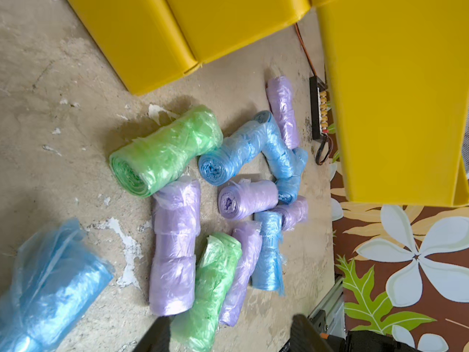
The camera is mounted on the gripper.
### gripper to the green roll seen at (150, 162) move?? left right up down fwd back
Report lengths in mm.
left: 60 mm / up: 25 mm / forward: 103 mm

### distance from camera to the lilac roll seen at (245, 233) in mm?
287 mm

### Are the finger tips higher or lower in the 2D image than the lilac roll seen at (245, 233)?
lower

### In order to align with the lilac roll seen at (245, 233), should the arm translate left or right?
right

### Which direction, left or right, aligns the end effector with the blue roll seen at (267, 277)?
right

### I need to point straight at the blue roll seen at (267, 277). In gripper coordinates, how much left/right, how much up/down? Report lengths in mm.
right: 43 mm / down: 154 mm

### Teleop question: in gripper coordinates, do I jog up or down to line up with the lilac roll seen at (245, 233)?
down

